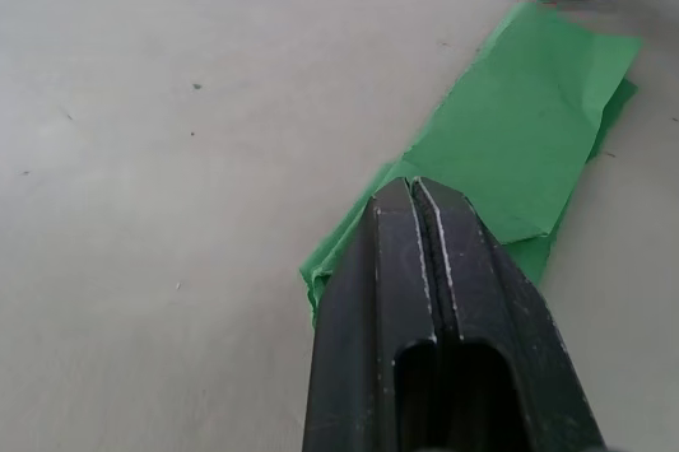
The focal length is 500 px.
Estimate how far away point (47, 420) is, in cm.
8.3
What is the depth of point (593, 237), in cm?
11.4
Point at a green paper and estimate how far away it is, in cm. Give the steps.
Pixel: (510, 139)
Opposite edges: (422, 130), (553, 237)
Span in the image = √((553 − 422)² + (237 − 130)²) = 169 px
Physical span ≈ 3.9 cm
Depth = focal length × physical span ÷ span in the image = 500 × 3.9 ÷ 169 = 11.5 cm
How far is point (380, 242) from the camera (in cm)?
6.8
